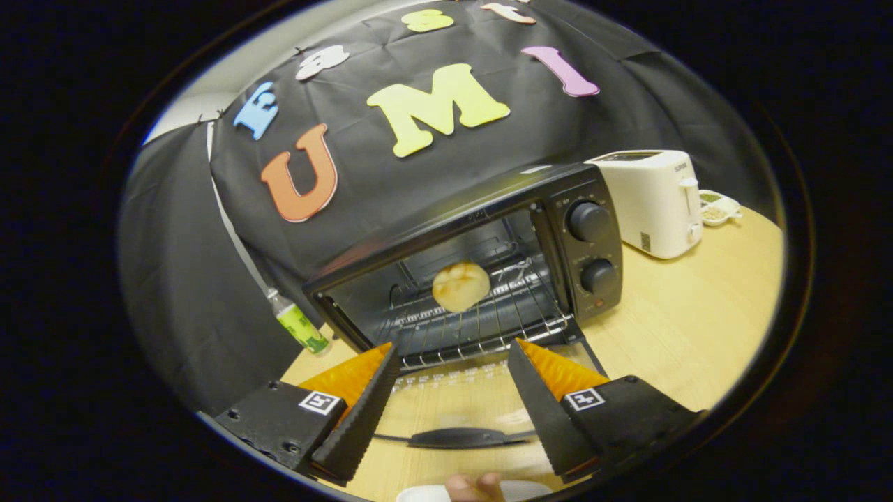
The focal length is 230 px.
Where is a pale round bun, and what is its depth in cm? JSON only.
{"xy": [461, 285], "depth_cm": 23.0}
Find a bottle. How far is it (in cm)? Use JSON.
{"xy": [300, 324], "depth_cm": 36.4}
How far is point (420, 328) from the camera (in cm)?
29.1
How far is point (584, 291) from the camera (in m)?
0.171
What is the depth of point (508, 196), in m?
0.147
